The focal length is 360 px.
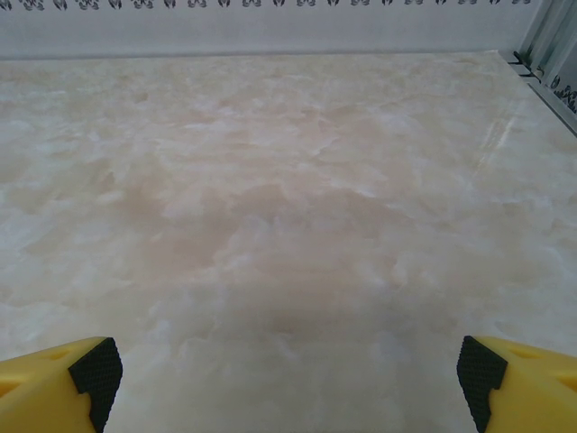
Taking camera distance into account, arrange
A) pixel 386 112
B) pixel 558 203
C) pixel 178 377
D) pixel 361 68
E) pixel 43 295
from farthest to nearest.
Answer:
pixel 361 68 → pixel 386 112 → pixel 558 203 → pixel 43 295 → pixel 178 377

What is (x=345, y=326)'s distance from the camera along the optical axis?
182 mm

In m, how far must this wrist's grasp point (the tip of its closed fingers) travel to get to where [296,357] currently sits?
0.084

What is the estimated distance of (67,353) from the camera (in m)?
0.081

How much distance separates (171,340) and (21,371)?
0.360 feet

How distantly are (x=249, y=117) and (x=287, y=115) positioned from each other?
3.3cm

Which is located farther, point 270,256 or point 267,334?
point 270,256

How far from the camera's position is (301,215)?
233 mm

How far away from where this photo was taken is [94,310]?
0.188 meters

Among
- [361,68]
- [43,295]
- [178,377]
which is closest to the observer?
[178,377]

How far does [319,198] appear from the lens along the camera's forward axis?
244 millimetres

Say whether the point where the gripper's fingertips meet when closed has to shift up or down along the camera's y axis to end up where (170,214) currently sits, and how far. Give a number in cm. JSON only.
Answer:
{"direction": "up", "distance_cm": 3.9}

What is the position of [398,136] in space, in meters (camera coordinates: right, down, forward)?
(0.090, -0.068, 0.289)

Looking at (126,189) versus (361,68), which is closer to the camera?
(126,189)

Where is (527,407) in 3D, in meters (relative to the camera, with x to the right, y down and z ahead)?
(0.047, 0.036, 0.068)

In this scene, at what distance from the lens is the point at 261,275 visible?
0.203m

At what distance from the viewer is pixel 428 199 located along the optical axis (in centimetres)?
24.2

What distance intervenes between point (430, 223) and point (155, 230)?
0.176 meters

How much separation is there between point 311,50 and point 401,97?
142mm

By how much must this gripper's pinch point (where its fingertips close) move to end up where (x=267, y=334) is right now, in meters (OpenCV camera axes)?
(-0.011, 0.022, 0.086)

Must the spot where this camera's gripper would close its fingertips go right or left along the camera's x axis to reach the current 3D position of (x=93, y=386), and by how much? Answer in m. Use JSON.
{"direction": "left", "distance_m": 0.047}

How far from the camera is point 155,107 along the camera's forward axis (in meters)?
0.319

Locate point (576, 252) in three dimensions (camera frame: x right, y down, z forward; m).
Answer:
(0.174, 0.019, 0.213)

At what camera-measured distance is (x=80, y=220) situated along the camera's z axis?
0.756 ft

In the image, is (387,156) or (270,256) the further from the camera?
(387,156)

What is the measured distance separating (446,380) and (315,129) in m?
0.207

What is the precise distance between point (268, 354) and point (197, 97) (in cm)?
25.0
